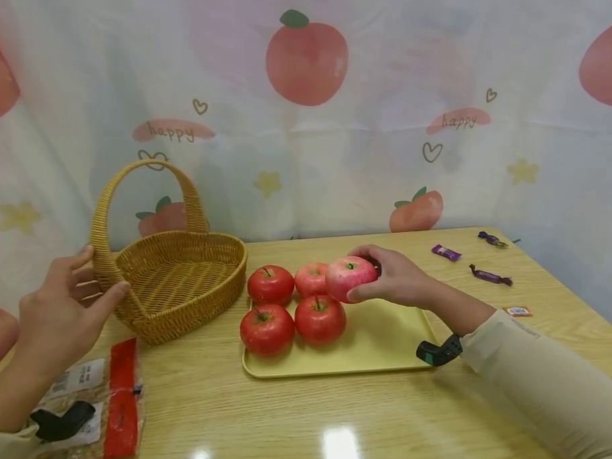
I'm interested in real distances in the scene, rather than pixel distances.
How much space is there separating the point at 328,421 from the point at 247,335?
6.32 inches

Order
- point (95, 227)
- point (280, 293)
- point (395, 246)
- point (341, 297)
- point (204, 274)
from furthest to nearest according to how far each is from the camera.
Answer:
point (395, 246) > point (204, 274) > point (280, 293) > point (341, 297) > point (95, 227)

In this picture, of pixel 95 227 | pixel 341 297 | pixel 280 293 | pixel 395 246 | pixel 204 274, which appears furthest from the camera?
pixel 395 246

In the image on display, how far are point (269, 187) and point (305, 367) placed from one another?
15.88 inches

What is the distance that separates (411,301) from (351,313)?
0.158 meters

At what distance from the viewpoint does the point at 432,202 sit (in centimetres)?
77.1

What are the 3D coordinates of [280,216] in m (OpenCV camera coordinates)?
(-0.059, -0.035, 0.744)

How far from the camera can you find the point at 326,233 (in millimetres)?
795

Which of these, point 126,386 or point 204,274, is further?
point 204,274

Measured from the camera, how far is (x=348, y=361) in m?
0.477

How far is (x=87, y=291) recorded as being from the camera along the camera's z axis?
40.7cm

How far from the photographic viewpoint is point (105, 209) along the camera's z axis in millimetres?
398

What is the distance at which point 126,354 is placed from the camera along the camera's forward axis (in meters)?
0.469

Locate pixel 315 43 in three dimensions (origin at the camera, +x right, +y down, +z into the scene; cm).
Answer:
(1.8, -36.3, 54.3)

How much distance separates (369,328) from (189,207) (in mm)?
422

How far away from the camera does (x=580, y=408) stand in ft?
0.993

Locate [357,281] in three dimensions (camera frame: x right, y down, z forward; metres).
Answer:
(0.074, 0.083, 0.447)

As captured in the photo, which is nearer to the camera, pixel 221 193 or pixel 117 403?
pixel 117 403

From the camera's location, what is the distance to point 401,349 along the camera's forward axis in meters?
0.492

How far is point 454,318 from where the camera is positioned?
390mm

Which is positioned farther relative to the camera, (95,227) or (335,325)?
(335,325)

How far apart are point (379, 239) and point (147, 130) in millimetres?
567

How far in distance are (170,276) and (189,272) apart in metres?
0.035
